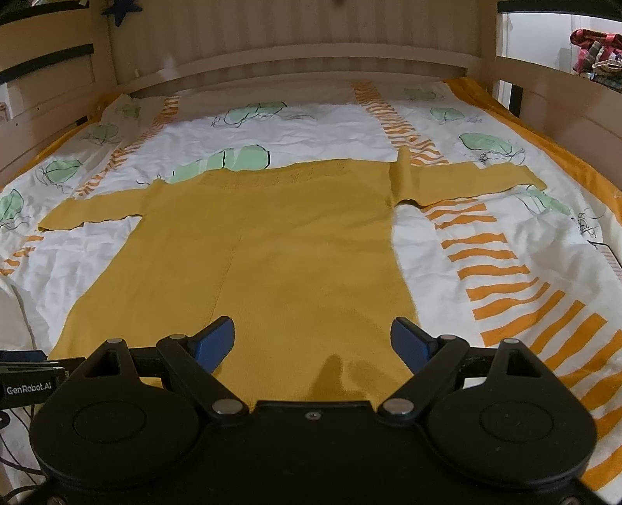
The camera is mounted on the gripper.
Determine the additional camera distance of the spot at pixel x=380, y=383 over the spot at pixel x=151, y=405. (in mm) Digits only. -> 148
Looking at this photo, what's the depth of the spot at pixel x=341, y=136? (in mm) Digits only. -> 643
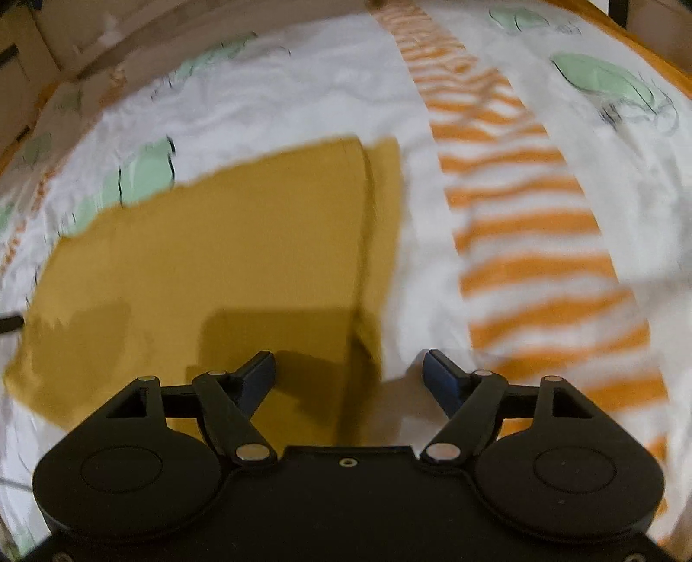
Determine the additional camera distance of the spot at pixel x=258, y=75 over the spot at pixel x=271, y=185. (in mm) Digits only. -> 154
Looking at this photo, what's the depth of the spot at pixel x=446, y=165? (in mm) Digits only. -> 211
